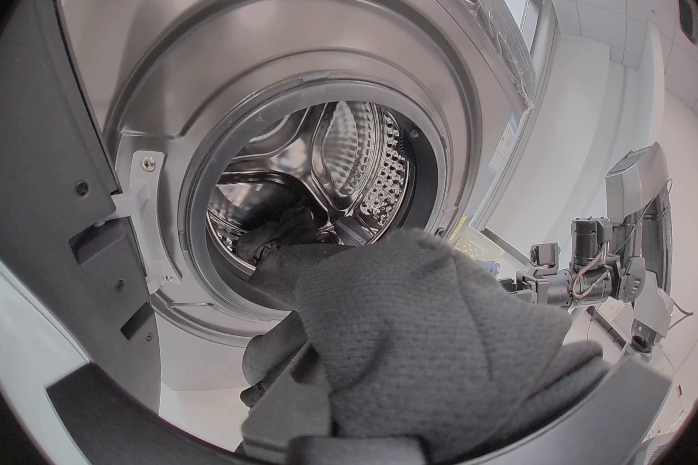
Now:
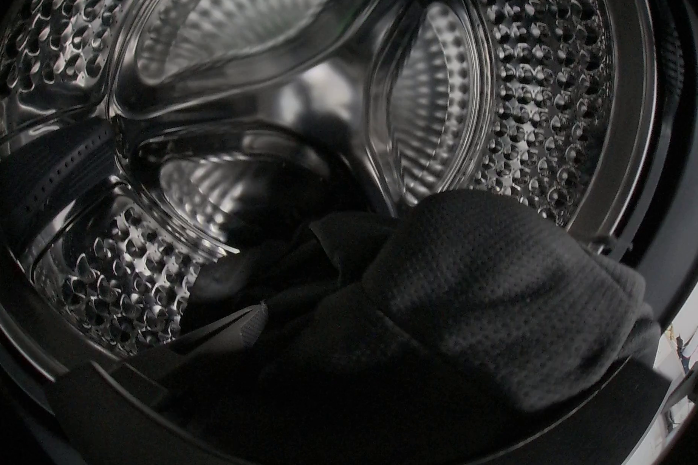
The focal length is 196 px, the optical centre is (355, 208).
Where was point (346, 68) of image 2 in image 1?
[302, 143]
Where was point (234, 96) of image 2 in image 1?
[253, 159]
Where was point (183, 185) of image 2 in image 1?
[223, 199]
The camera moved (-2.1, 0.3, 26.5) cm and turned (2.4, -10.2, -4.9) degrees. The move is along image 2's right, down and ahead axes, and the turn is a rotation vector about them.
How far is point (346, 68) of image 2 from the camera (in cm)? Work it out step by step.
In image 1: (302, 143)
Lens distortion: too large to triangulate
Depth by eye ~ 16.2 cm
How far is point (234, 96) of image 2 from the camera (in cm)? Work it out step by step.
In image 1: (253, 159)
Lens distortion: too large to triangulate
Depth by eye ~ 15.0 cm
